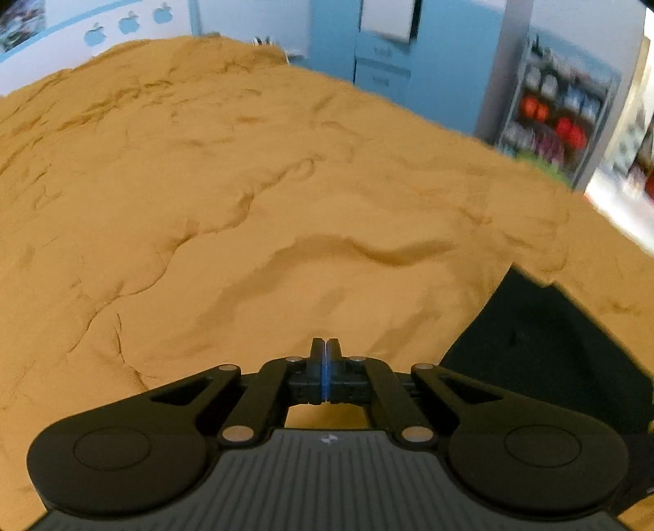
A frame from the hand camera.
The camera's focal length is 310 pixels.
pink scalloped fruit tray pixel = can't see any pink scalloped fruit tray
